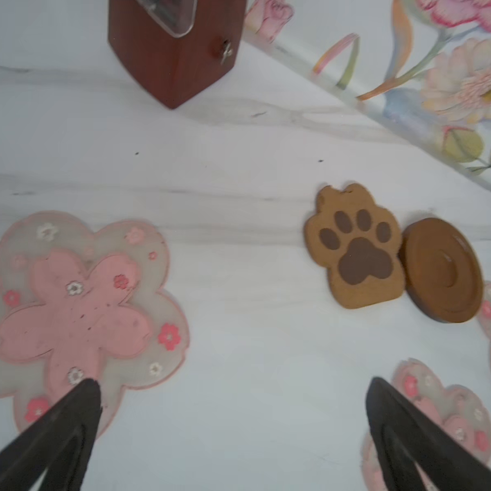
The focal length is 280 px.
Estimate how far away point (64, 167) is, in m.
0.23
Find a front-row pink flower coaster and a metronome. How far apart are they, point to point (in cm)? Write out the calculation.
Front-row pink flower coaster: at (78, 316), depth ≈ 20.0 cm
Metronome: at (173, 39), depth ≈ 21.9 cm
Offset across the image ≈ 21.1 cm
Depth offset = 21.9 − 20.0 = 1.9 cm
Total distance = √(offset across the image² + depth offset²) = √(21.1² + 1.9²) = 21.2 cm
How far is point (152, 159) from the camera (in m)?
0.25
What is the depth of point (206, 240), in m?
0.24
